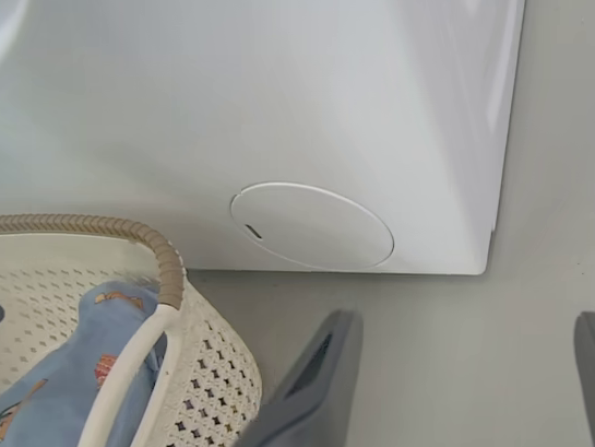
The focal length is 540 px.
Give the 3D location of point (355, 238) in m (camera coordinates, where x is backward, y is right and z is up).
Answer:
(-0.348, 0.037, -0.010)

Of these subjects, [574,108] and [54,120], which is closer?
[54,120]

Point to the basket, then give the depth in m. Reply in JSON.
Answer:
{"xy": [211, 359], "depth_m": 0.340}

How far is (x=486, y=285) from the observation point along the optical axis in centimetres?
34.8

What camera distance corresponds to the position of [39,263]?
0.42 metres

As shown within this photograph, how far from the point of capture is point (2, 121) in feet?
1.14

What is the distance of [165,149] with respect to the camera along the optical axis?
32.2 centimetres

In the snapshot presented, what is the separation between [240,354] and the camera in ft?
1.24

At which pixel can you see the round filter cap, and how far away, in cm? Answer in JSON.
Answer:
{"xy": [311, 225], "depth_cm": 35.1}

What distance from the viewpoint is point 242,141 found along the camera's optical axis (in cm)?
29.4

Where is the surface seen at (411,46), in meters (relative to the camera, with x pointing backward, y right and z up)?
(-0.209, 0.044, 0.070)

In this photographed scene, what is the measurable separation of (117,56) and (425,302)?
229 mm

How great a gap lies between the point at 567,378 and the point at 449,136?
0.16 metres

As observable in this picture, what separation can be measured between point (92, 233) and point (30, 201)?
0.10 m

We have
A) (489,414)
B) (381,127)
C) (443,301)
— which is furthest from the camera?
(443,301)

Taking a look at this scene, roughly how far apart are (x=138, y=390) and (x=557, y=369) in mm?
230

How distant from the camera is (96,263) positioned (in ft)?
1.26

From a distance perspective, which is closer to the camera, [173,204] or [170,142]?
[170,142]

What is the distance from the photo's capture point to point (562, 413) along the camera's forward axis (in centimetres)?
28.1
